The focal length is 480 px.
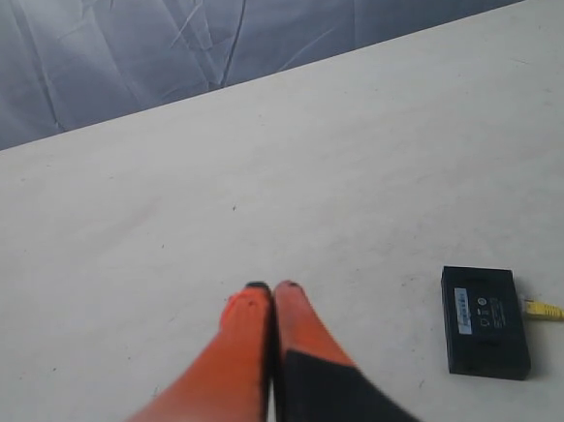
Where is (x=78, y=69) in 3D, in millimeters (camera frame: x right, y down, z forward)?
(-315, -219, 726)

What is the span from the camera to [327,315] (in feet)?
1.374

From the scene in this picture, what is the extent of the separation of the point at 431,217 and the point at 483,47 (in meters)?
0.328

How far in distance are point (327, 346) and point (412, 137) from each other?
502 millimetres

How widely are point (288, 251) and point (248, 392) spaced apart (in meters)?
0.397

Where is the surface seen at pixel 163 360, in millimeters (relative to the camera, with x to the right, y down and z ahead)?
(-100, 126, 408)

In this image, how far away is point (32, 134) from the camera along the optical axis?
760 millimetres

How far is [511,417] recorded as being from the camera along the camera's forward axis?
35.0cm

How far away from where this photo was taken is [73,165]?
59.9 cm

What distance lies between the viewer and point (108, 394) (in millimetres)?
394

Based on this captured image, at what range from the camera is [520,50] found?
65.0 cm

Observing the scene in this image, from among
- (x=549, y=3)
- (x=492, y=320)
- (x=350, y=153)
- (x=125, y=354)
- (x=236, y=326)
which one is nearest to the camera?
(x=236, y=326)

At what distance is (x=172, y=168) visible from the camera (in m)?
0.572

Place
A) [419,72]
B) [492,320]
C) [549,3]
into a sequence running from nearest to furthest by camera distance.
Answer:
[492,320], [419,72], [549,3]

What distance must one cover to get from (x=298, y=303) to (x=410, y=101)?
0.549 m

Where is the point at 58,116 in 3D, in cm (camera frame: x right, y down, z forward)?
(-36.0, -15.2, 76.0)

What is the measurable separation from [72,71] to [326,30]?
41.7cm

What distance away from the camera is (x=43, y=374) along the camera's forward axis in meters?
0.413

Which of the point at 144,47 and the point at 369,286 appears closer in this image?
the point at 369,286

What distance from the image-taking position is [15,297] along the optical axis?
1.543ft

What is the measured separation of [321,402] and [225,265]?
15.79 inches

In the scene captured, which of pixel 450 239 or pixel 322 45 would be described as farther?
pixel 322 45

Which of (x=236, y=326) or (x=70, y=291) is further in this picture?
(x=70, y=291)
